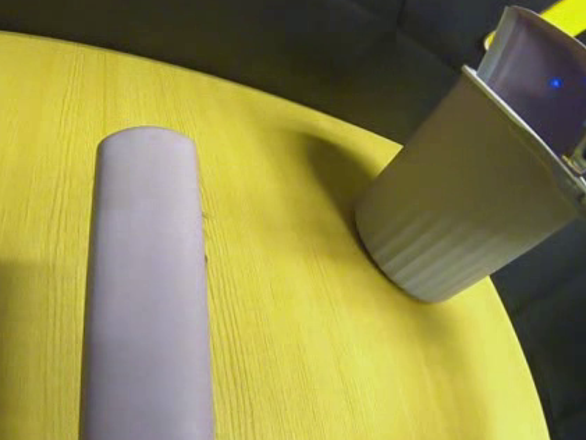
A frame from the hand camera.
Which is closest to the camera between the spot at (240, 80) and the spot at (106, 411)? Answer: The spot at (106, 411)
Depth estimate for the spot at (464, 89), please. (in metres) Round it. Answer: Roughly 0.40 m
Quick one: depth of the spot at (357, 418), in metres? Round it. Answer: Roughly 0.32 m
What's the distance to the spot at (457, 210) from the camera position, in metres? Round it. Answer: Roughly 0.41 m
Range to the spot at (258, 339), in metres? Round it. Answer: Roughly 0.31 m
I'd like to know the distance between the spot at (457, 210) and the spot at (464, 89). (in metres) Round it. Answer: Roughly 0.13 m
